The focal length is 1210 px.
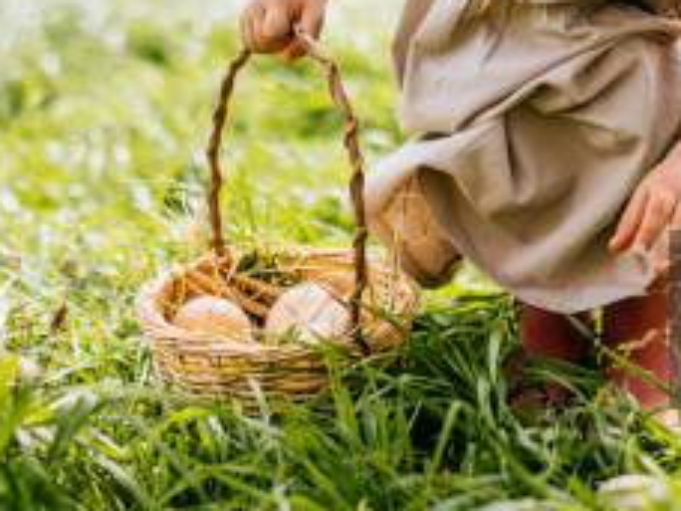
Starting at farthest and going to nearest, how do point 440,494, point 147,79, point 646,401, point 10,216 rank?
point 147,79 → point 10,216 → point 646,401 → point 440,494

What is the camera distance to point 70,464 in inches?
77.3

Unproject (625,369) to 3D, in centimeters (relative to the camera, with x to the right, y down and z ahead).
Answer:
(50, 20, 212)

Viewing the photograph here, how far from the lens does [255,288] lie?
252cm

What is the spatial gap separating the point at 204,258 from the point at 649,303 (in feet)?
2.97

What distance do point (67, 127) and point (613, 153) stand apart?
241 cm

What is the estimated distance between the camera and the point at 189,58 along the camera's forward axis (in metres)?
5.20

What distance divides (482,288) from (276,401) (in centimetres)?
81

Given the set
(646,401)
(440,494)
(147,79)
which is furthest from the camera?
(147,79)

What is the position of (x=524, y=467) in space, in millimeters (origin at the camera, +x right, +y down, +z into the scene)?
(282, 322, 1874)

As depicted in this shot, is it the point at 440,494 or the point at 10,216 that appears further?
the point at 10,216

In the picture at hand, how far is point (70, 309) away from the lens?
257 cm

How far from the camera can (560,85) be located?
214cm

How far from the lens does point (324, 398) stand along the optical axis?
2.11 metres

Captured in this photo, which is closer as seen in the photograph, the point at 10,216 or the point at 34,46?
the point at 10,216

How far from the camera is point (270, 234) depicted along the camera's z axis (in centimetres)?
296

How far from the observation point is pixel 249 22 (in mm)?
2202

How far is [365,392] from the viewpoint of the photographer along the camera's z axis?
2094 mm

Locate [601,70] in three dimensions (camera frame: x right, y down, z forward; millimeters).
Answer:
(473, -334, 2145)

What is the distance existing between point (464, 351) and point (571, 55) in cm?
59

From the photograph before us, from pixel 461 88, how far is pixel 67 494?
963 millimetres

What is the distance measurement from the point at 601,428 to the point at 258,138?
2264 mm

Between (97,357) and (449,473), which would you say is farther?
(97,357)
